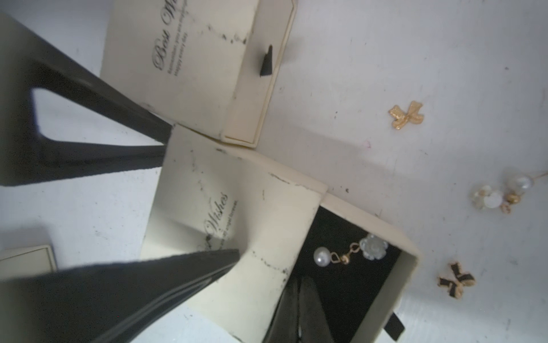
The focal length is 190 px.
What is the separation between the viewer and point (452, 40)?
0.10 meters

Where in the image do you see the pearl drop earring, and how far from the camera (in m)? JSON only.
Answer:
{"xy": [322, 257], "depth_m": 0.111}

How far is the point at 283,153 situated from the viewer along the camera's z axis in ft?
0.39

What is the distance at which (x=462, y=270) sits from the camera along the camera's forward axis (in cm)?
10.0

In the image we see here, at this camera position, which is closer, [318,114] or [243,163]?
[243,163]

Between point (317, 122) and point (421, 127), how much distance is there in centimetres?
5.3

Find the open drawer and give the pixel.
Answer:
[410,267]

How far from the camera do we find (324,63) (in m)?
0.11

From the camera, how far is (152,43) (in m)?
0.10

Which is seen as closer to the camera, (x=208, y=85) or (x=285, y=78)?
(x=208, y=85)

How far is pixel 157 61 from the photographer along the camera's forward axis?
9.8cm

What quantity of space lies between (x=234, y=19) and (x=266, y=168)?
66 mm

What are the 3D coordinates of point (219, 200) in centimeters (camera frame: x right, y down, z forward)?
(-2.9, 1.1, 9.2)

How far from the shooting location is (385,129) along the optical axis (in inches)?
4.12

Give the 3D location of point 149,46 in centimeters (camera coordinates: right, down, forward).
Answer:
(-6.8, -6.2, 9.9)

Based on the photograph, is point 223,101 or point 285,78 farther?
point 285,78

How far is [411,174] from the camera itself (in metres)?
0.10

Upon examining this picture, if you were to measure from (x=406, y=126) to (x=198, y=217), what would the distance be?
117 millimetres

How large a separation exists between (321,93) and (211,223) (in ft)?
0.29

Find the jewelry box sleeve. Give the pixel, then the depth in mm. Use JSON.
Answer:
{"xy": [236, 193], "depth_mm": 90}
